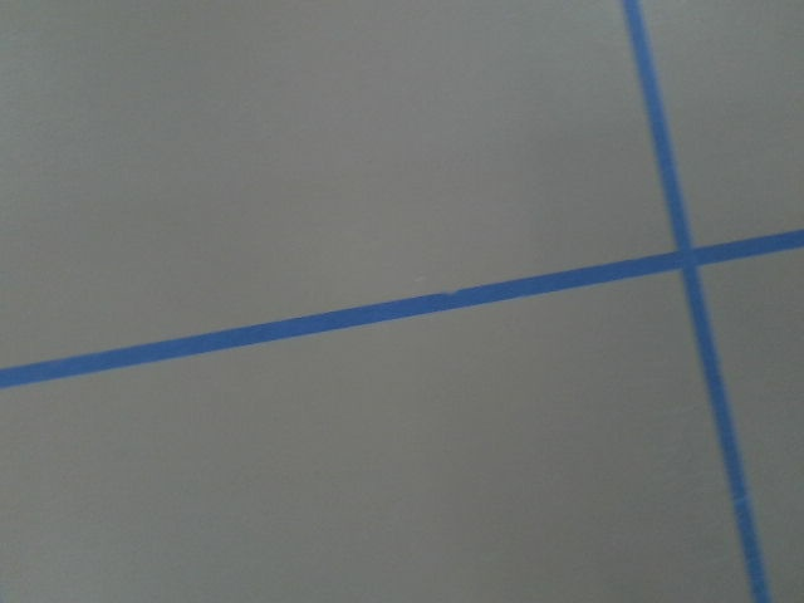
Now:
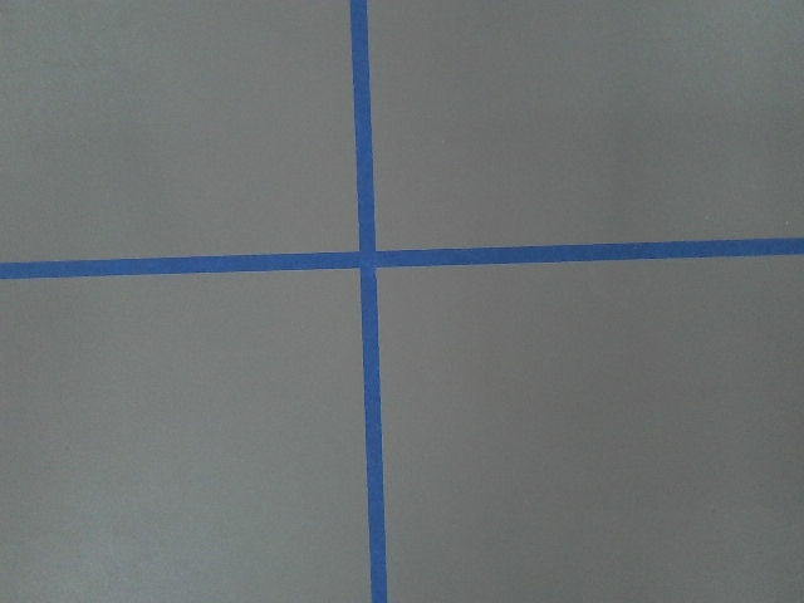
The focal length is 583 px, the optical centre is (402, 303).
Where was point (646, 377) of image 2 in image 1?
[322, 466]
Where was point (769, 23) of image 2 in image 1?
[392, 65]
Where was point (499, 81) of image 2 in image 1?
[107, 161]
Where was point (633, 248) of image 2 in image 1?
[285, 323]
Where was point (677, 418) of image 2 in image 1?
[366, 508]
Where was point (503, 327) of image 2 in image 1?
[150, 434]
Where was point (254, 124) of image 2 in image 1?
out of view
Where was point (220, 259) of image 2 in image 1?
out of view
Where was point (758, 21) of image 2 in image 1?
[380, 65]
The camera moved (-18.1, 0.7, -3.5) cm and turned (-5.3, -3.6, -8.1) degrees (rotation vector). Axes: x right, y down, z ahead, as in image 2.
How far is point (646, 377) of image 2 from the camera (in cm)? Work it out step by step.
Match in image 1: (322, 466)
Lens distortion: small
With the camera's turn undone = (322, 466) rotated by (5.3, 3.6, 8.1) degrees = (342, 398)
Disparity in x = 342 − 646 = -304 px
Pixels from centre = 342 − 402 = -60 px
Depth = (focal length × move right − pixels from centre × move ahead) / disparity = (583 × (-18.1) − (-60) × (-3.5)) / (-304) = (-10552.3 − 210) / (-304) = -10762.3 / (-304) = 35.4 cm
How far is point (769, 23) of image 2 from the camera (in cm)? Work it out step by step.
Match in image 1: (392, 65)
Lens distortion: small
With the camera's turn undone = (392, 65) rotated by (5.3, 3.6, 8.1) degrees = (468, 2)
Disparity in x = 468 − 769 = -301 px
Pixels from centre = 468 − 402 = 66 px
Depth = (focal length × move right − pixels from centre × move ahead) / disparity = (583 × (-18.1) − 66 × (-3.5)) / (-301) = (-10552.3 − (-231)) / (-301) = -10321.3 / (-301) = 34.3 cm
